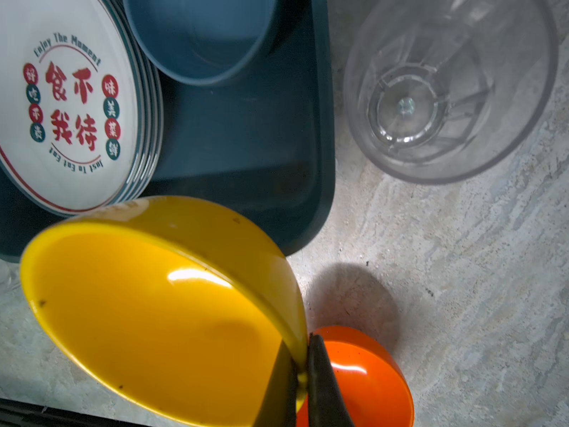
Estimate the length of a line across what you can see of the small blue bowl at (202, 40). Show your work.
Actual size ≈ 9.5 cm
Edge pixels: (138, 43), (272, 43)
Apparent size = 272 - 138 = 134 px
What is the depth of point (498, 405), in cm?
22.7
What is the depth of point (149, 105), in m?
0.19
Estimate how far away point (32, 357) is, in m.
0.38
